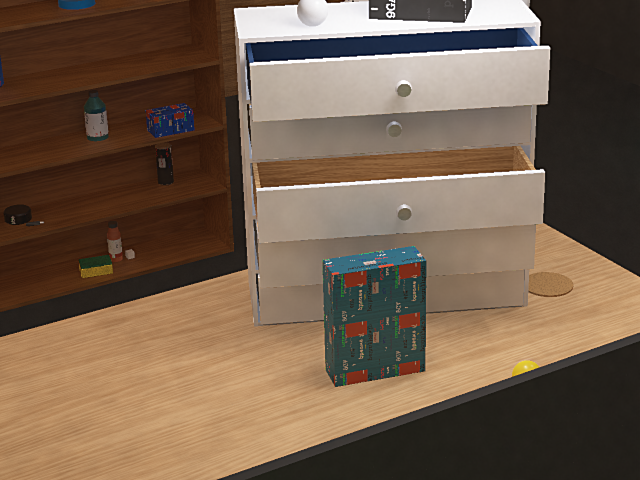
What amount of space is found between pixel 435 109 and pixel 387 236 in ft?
0.862

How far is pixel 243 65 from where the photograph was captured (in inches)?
92.74

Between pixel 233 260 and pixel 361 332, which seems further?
pixel 233 260

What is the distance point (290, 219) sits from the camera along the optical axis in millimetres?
2356

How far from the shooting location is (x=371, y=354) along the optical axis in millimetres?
2366

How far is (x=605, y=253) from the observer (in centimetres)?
445.8

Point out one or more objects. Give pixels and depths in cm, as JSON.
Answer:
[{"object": "coaster", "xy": [549, 284], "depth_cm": 269.0}, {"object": "box", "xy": [374, 315], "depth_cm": 233.5}]

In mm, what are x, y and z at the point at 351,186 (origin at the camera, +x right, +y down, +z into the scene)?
(54, -91, 2341)

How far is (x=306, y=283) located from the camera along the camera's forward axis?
96.91 inches

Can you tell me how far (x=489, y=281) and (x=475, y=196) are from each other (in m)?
0.257

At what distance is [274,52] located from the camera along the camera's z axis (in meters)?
2.427

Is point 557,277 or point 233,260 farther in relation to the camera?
point 233,260

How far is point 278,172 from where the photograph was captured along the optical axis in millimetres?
2519

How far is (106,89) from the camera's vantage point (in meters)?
4.328

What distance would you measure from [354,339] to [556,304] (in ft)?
1.594

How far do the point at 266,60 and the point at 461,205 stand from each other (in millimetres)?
431

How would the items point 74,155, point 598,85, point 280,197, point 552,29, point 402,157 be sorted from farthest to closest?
point 552,29 → point 598,85 → point 74,155 → point 402,157 → point 280,197

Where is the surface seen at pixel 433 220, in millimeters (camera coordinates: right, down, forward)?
(198, -34, 2385)
